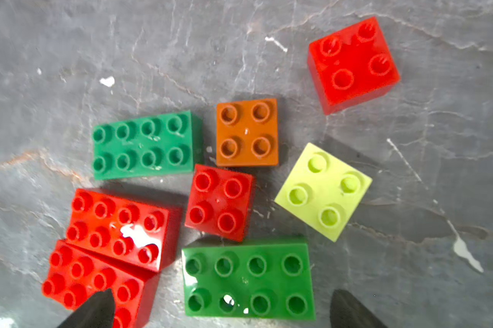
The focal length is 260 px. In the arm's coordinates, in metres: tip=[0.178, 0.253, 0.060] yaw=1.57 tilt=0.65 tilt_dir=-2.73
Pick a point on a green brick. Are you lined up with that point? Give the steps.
Green brick: at (248, 278)
Going straight down, the gripper lands at: (243, 278)
Offset right in the picture ~ 0.002 m
Offset up in the picture ~ 0.000 m
Picture right, in the arm's axes = (cos(yaw), sin(yaw)) = (cos(1.57), sin(1.57)) = (0.001, 1.000)
Picture up, in the arm's axes = (-sin(yaw), cos(yaw)) = (-1.000, 0.001)
Move = offset right * picture right + offset up * picture up = 0.002 * (0.001, 1.000) + 0.000 * (-1.000, 0.001) = (0.000, 0.002) m
Target = tip + move = (0.178, 0.253) + (0.000, 0.002) = (0.178, 0.255) m
Distance to move = sqrt(0.000**2 + 0.002**2) = 0.002 m
Lined up (within 0.02 m)? 0.002 < 0.02, so yes
